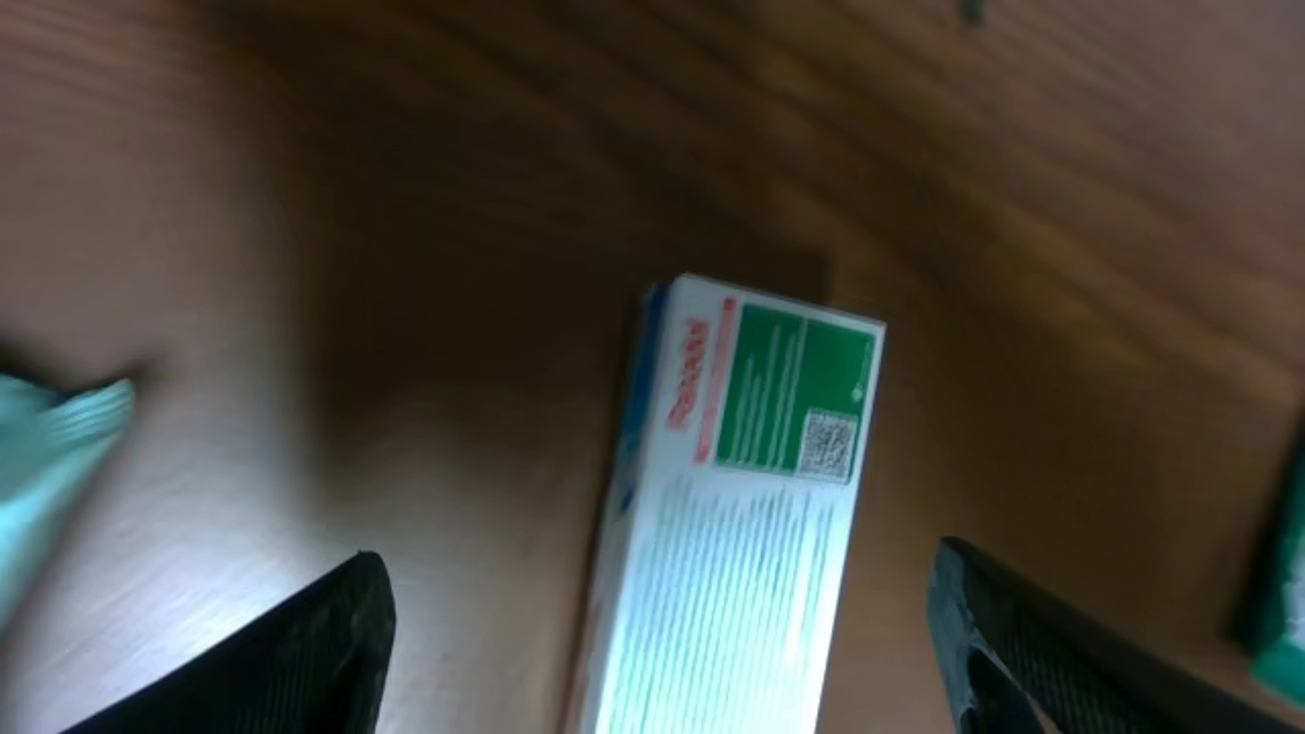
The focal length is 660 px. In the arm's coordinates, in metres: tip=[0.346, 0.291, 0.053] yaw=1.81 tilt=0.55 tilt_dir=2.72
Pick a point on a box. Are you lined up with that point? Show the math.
Box: pixel (749, 400)
Going straight down, the gripper lands at: (555, 515)
Gap right in the picture: about 0.034 m
Gap up in the picture: about 0.028 m
Picture right, in the arm's axes = (cos(yaw), sin(yaw)) = (cos(1.81), sin(1.81)) = (-0.237, 0.972)
Picture up, in the arm's axes = (-sin(yaw), cos(yaw)) = (-0.972, -0.237)
Move = gap right * picture right + gap up * picture up = 0.034 * (-0.237, 0.972) + 0.028 * (-0.972, -0.237) = (-0.035, 0.026) m
Goal = tip + move = (0.346, 0.291) + (-0.035, 0.026) = (0.311, 0.317) m
Distance to move = sqrt((-0.035)^2 + 0.026^2) = 0.044 m
Lined up (within 0.02 m)? 0.044 >= 0.02, so no
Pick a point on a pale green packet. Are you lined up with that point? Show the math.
Pale green packet: pixel (62, 431)
Going straight down, the gripper lands at: (555, 515)
Gap right in the picture: about -0.086 m
Gap up in the picture: about 0.023 m
Picture right, in the arm's axes = (cos(yaw), sin(yaw)) = (cos(1.81), sin(1.81)) = (-0.237, 0.972)
Picture up, in the arm's axes = (-sin(yaw), cos(yaw)) = (-0.972, -0.237)
Move = gap right * picture right + gap up * picture up = -0.086 * (-0.237, 0.972) + 0.023 * (-0.972, -0.237) = (-0.002, -0.089) m
Goal = tip + move = (0.346, 0.291) + (-0.002, -0.089) = (0.344, 0.202) m
Distance to move = sqrt((-0.002)^2 + (-0.089)^2) = 0.089 m
Lined up (within 0.02 m)? 0.089 >= 0.02, so no
